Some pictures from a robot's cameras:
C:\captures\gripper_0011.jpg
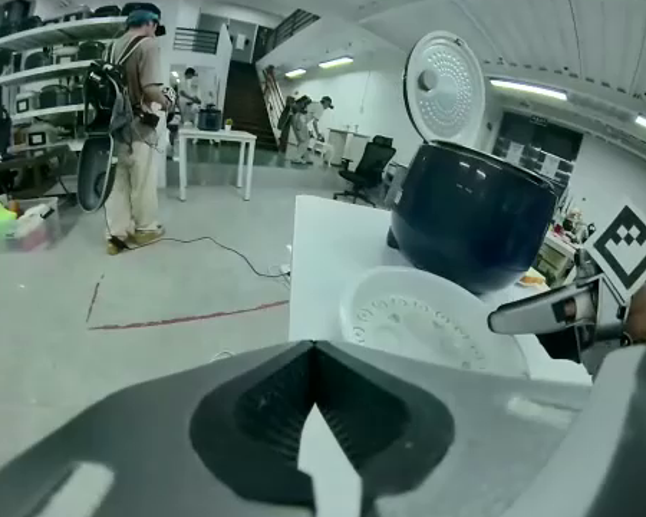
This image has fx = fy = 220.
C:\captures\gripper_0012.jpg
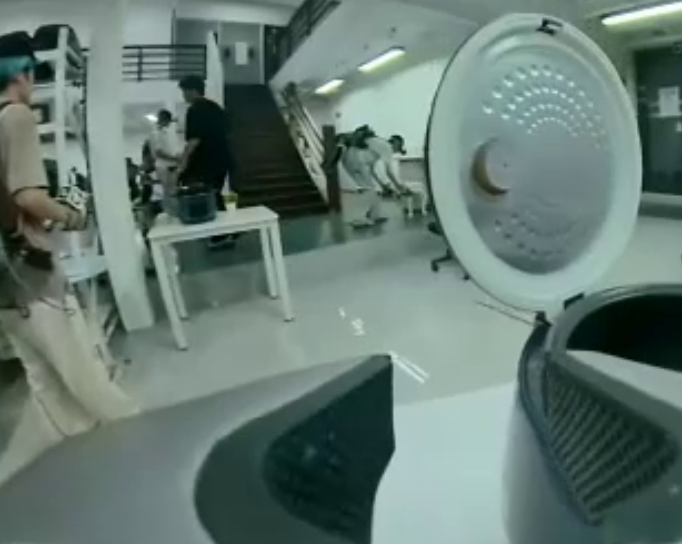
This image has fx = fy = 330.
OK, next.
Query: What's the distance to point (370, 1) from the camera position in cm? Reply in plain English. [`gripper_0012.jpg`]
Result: 261.1 centimetres.
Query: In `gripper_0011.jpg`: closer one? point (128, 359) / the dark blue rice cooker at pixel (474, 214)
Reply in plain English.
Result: The dark blue rice cooker at pixel (474, 214) is nearer the lens.
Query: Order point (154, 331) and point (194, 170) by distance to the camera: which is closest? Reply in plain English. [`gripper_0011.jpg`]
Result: Point (154, 331) is the nearer one.
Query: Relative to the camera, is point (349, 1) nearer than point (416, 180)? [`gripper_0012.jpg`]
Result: Yes
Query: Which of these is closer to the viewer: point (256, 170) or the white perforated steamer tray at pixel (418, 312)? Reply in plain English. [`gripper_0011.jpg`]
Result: The white perforated steamer tray at pixel (418, 312) is closer to the camera.
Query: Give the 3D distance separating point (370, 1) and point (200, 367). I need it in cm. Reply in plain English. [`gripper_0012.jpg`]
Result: My estimate is 330.2 centimetres.
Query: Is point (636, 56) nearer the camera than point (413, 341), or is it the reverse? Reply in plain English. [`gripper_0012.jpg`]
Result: point (413, 341)
